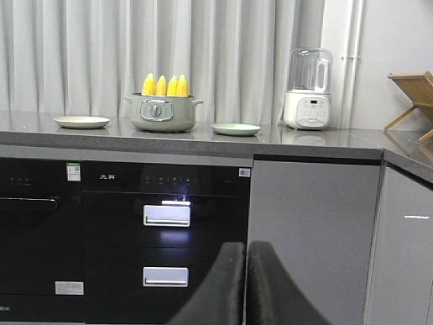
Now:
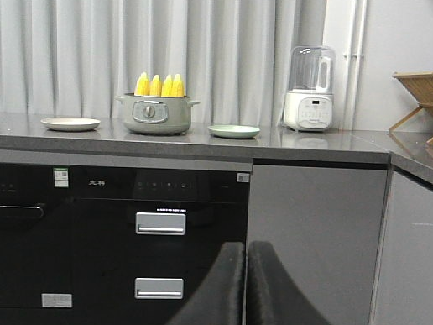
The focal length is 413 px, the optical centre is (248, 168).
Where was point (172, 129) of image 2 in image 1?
[177, 127]
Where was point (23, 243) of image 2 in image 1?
[38, 234]
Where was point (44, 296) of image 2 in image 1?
[57, 283]
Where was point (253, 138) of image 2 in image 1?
[254, 135]
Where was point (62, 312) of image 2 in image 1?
[74, 299]
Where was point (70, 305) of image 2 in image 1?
[81, 292]
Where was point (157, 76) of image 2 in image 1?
[163, 77]
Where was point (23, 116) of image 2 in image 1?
[34, 115]
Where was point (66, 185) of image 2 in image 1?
[78, 179]
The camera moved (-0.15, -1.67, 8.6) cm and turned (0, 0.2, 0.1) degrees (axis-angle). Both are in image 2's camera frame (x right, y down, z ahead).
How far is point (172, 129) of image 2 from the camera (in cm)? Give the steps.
In image 1: (177, 127)
Lens distortion: small
Corrected for the turn = (177, 127) rotated by (0, -0.2, -0.1) degrees = (175, 127)
Parallax in x = 175 - 172 = 3 px, too small to triangulate
Depth: about 145.6 cm
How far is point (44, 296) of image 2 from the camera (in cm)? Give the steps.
In image 1: (57, 283)
Lens distortion: small
Corrected for the turn = (57, 283) rotated by (0, -0.2, -0.1) degrees = (55, 284)
Parallax in y = 284 - 296 = -12 px
Pixels from centre = 284 - 168 = 116 px
Depth = (focal length * move down - pixels from centre * move ahead) / parallax = (413 * (-1.67) - 116 * 8.6) / (-12) = (-689.71 - 997.6) / (-12) = -1687.31 / (-12) = 140.6 cm
